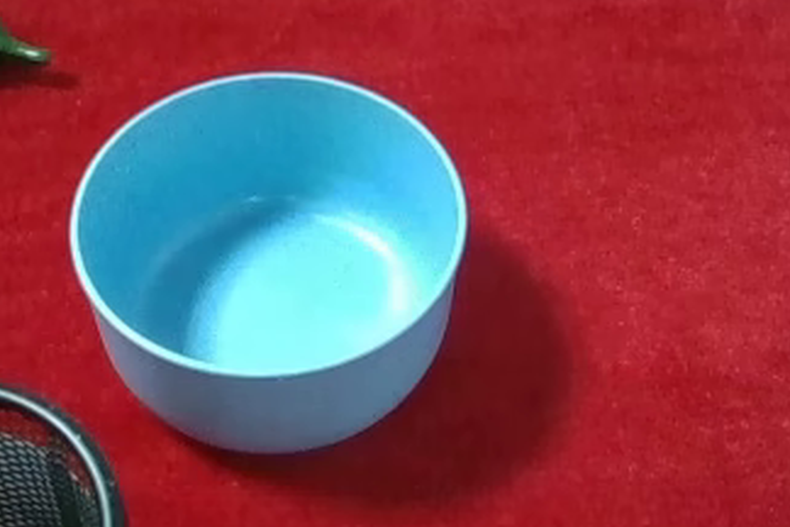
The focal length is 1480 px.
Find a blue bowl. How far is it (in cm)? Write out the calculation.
Pixel: (266, 257)
Edges: (268, 74), (268, 452)
Span in the image = 452 − 74 = 378 px
True span ≈ 11.7 cm
Distance from the camera = focal length × true span / span in the image = 1480 × 11.7 / 378 = 45.8 cm
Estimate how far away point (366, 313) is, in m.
0.460
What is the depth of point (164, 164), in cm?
46.1
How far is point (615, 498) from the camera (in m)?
0.422
